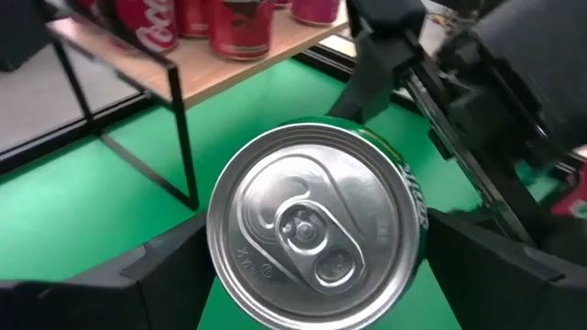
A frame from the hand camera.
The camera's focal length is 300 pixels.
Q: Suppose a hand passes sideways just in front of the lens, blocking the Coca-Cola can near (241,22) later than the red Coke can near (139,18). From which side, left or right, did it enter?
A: Left
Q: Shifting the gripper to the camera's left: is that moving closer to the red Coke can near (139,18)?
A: Yes
